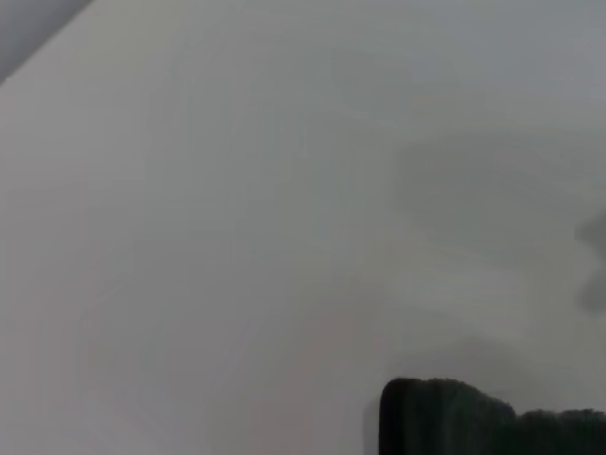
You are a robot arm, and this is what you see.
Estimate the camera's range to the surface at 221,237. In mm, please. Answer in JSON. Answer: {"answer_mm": 288}
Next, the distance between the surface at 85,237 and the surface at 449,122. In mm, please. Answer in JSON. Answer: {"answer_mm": 149}
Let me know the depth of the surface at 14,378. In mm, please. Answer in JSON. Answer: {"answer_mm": 263}
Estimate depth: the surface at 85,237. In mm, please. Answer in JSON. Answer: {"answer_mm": 294}
